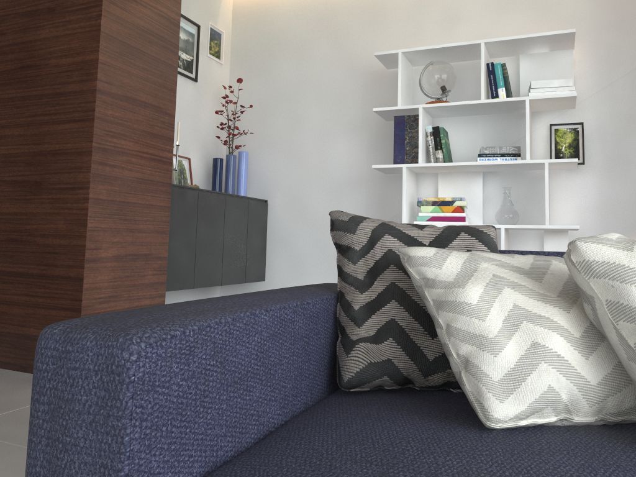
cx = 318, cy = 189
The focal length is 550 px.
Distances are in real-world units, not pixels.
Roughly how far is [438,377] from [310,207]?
2.78m

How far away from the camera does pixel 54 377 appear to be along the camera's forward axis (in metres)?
0.68

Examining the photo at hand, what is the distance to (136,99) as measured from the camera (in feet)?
8.82

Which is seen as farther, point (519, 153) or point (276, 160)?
point (276, 160)

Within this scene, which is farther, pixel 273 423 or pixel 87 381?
pixel 273 423

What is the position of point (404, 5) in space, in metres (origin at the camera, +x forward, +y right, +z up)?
(3.74, 0.59, 1.25)

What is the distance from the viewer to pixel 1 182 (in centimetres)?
264

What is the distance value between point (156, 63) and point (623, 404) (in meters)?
2.55

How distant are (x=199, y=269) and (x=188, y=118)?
1.13 meters

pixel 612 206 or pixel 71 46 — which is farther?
pixel 612 206

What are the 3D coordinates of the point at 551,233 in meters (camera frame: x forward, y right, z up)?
(3.19, 1.36, -0.26)

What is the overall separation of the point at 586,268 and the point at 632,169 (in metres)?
2.51

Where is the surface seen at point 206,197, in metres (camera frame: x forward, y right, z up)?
(3.28, -0.67, -0.05)

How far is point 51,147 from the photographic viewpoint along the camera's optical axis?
253cm

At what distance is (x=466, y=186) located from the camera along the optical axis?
3.42m

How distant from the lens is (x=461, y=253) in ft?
3.68

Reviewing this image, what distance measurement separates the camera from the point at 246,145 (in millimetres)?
4128

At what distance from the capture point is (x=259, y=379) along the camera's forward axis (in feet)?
2.95

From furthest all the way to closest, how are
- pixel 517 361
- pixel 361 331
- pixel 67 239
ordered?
pixel 67 239 → pixel 361 331 → pixel 517 361

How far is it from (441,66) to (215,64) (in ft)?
5.62

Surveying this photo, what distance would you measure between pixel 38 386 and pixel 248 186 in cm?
342

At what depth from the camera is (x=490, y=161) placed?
310 centimetres

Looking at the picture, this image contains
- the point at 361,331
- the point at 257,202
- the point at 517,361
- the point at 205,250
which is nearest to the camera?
the point at 517,361
